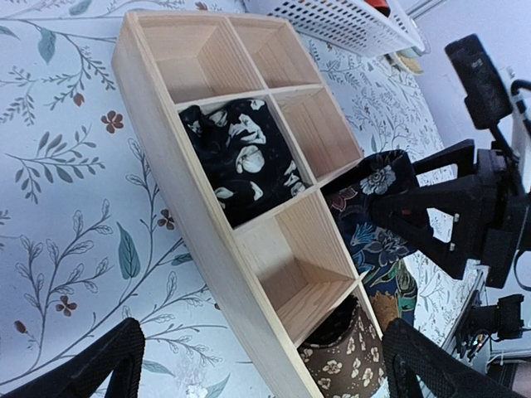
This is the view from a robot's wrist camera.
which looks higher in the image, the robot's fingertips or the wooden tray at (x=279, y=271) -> The wooden tray at (x=279, y=271)
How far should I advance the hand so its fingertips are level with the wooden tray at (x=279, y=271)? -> 10.7 cm
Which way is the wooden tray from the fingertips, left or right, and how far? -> Right by 1.2 cm
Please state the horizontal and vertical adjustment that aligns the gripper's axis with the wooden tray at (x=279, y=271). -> Right by 1.2 cm; down by 6.0 cm
